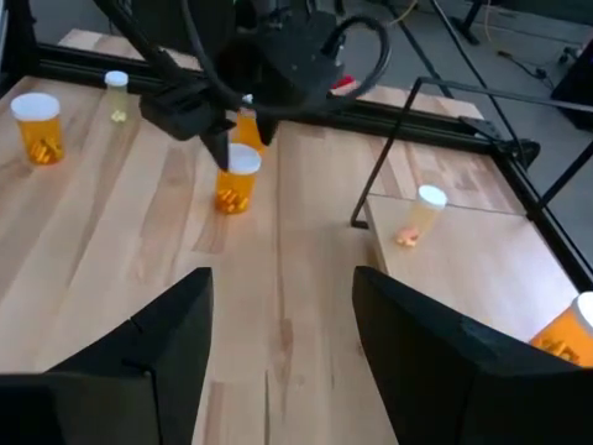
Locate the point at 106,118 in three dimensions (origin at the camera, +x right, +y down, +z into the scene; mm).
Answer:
(-254, -140, 512)

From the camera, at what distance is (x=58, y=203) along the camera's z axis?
0.389 m

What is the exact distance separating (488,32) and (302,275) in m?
4.858

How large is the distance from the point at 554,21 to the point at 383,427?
554.1 centimetres

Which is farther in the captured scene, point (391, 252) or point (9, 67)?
point (9, 67)

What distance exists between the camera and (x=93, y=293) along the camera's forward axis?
329 mm

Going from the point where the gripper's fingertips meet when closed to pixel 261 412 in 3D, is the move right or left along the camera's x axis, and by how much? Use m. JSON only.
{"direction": "left", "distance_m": 0.026}

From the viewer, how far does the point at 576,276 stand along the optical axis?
49.3 cm

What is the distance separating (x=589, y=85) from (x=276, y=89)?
3672mm

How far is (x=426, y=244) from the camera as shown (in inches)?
16.24

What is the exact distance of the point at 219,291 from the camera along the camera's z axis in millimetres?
365

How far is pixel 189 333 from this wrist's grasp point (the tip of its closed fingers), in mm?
39

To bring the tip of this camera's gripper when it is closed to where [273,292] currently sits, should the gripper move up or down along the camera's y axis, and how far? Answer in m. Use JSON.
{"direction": "down", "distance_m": 0.048}

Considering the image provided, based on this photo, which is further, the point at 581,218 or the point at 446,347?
the point at 581,218

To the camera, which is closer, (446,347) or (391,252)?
(446,347)

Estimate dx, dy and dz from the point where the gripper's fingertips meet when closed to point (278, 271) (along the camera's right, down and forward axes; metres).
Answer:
(-0.018, 0.031, 0.290)

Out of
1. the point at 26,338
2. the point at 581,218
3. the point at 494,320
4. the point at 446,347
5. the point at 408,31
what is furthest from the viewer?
the point at 408,31

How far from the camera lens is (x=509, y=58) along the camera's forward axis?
407.1cm

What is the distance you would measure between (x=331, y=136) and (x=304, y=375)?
377 millimetres

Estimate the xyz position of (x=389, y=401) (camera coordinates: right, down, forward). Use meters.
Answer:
(0.020, 0.039, 0.089)

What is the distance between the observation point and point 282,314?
365 millimetres

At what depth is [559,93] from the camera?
11.008 ft

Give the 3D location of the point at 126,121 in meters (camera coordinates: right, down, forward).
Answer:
(-0.228, -0.135, 0.515)

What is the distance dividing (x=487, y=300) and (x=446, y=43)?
13.494ft

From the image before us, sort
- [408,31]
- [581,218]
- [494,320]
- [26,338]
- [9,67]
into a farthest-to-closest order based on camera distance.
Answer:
[408,31], [581,218], [9,67], [494,320], [26,338]

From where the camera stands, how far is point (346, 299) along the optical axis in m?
0.395
